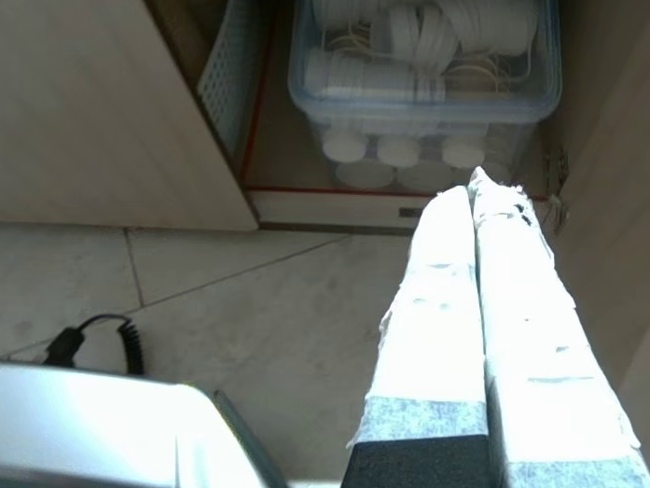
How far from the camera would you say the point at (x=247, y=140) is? 92.5 centimeters.
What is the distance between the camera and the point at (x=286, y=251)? 92.4 centimeters.
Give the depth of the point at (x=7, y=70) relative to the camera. 58.5 centimeters.
